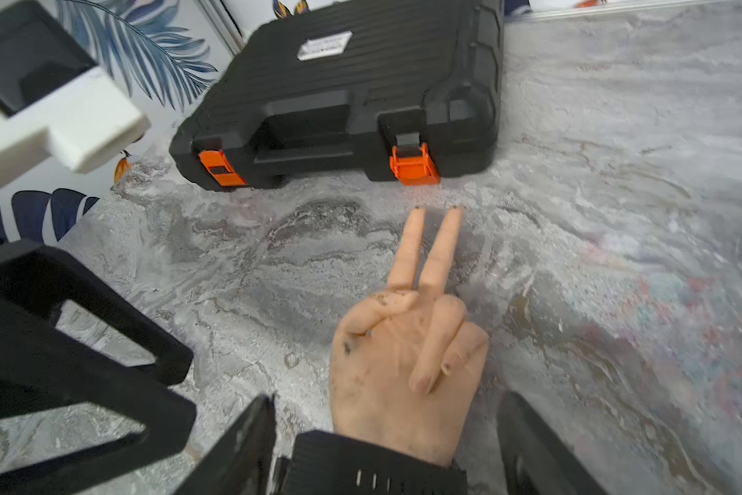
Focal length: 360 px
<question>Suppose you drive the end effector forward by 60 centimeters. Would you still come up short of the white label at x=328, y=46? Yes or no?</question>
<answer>no</answer>
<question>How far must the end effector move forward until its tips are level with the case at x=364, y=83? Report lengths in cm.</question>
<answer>29.9 centimeters</answer>
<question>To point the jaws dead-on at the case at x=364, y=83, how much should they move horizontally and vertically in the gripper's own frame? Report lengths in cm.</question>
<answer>left by 2.7 centimeters, up by 3.8 centimeters</answer>
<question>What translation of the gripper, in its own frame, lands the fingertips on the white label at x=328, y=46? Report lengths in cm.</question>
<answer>left by 7.5 centimeters, up by 6.4 centimeters, forward by 39.5 centimeters</answer>
